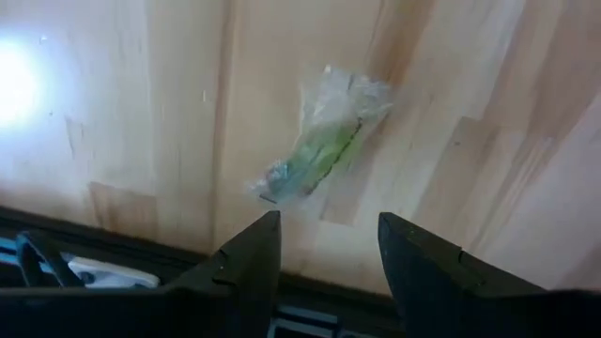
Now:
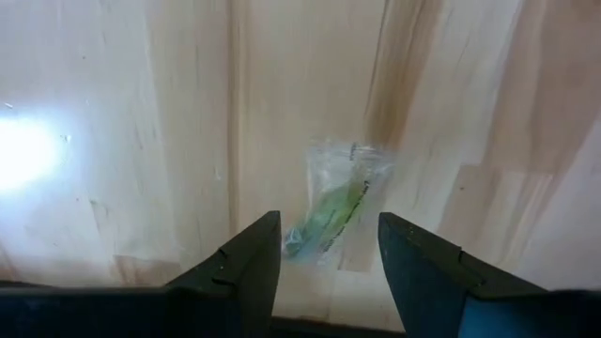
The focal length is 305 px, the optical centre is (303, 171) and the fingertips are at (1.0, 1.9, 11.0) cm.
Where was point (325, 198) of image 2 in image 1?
[314, 131]
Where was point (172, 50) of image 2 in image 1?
out of view
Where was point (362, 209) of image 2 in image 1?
[353, 152]
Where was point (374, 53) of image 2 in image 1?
out of view
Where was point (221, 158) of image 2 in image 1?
[210, 80]
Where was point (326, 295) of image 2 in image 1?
[305, 246]
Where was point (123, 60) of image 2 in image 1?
out of view
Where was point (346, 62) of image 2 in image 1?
out of view
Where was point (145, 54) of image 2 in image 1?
out of view
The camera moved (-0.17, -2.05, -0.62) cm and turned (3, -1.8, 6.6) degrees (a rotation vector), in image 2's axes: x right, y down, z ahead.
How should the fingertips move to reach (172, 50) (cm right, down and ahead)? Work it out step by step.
In image 1: out of view, so can't triangulate
Depth ≈ 11.7 cm
Right of the camera = (x - centre x) × depth / focal length = (172 - 303) × 11.7 / 305 = -5.0 cm
Down from the camera = (y - centre y) × depth / focal length = (50 - 171) × 11.7 / 305 = -4.6 cm
From the fingertips = (right, down, depth) - fingertips = (-5.0, -4.6, 11.7) - (1.0, 1.9, 11.0) = (-6.0, -6.5, 0.7) cm
Would closing now pinch that exact spot? no
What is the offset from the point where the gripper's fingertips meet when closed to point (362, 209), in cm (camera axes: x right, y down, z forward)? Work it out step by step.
In image 1: (353, 152)
Lens distortion: small
With the camera's turn undone = (353, 152) rotated by (-3, 1.8, -6.6) degrees = (361, 162)
Parallax in y = 162 - 209 = -47 px
Pixels from centre = 162 - 171 = -9 px
Depth = (focal length × move down - pixels from centre × move ahead) / parallax = (305 × (-2.05) - (-9) × (-0.62)) / (-47) = (-625.25 - 5.58) / (-47) = -630.83 / (-47) = 13.4 cm
Right of the camera = (x - centre x) × depth / focal length = (362 - 303) × 13.4 / 305 = 2.6 cm
Down from the camera = (y - centre y) × depth / focal length = (209 - 171) × 13.4 / 305 = 1.7 cm
From the fingertips = (right, down, depth) - fingertips = (2.6, 1.7, 13.4) - (1.0, 1.9, 11.0) = (1.6, -0.2, 2.4) cm
Would closing now pinch that exact spot? no
